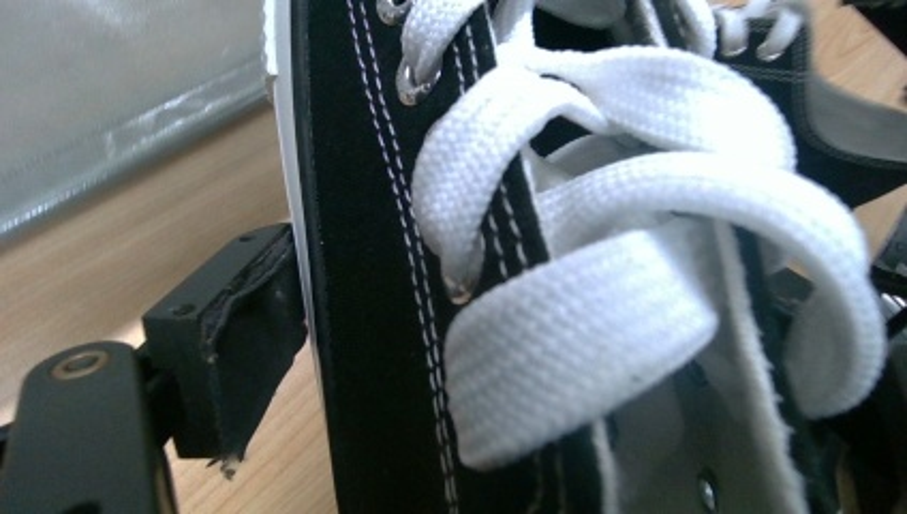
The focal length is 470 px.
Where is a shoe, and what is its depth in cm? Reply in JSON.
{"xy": [533, 309], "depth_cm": 5.6}
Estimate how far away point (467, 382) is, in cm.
6.0
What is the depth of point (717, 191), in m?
0.055
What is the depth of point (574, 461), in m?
0.053
